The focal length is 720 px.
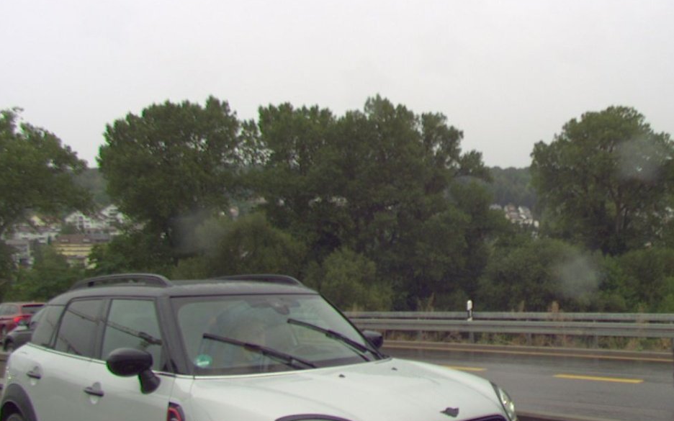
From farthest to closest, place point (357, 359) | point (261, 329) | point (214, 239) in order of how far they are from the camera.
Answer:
point (214, 239) > point (261, 329) > point (357, 359)

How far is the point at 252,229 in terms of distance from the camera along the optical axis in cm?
7795

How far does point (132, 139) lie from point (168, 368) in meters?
81.7

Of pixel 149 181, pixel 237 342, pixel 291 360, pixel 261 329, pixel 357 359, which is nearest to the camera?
pixel 291 360

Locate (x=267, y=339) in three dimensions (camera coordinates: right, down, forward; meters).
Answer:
(-0.49, 0.91, 5.26)

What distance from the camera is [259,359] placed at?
4540 mm

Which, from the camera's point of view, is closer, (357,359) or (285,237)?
(357,359)

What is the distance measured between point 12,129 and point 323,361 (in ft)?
291

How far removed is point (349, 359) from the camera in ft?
16.0

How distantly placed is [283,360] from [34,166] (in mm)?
83879

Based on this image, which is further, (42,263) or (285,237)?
(42,263)

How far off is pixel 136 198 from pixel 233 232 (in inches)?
497

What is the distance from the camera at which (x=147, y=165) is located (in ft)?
267

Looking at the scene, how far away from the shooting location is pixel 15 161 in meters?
80.4

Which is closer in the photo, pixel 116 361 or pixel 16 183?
pixel 116 361

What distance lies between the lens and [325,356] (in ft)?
16.4

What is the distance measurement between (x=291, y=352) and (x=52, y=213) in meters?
84.8

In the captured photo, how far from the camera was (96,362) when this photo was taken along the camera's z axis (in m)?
4.64

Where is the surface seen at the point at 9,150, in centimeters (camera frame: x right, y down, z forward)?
(-3404, -575, 8273)

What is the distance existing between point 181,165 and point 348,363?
3181 inches

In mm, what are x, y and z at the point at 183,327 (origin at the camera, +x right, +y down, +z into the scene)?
(-1181, 906, 5825)

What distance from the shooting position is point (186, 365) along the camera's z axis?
5.56m

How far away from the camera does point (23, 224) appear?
82.9 metres
